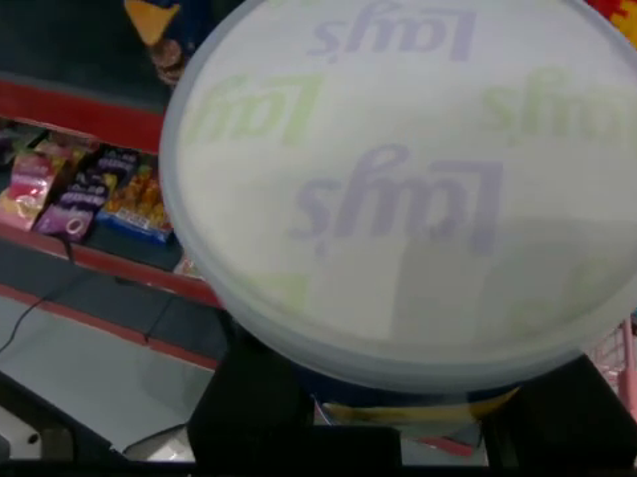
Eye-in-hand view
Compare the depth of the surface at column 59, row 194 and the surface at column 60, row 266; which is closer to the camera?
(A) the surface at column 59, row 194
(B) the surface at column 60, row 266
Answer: (A) the surface at column 59, row 194
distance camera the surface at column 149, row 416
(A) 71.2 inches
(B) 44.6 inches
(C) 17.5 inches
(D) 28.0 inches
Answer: (B) 44.6 inches
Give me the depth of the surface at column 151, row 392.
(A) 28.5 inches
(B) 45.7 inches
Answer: (B) 45.7 inches
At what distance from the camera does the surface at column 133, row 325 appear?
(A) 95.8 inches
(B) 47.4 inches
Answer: (B) 47.4 inches
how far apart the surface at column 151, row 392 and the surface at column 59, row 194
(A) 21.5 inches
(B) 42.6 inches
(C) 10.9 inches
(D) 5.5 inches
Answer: (A) 21.5 inches
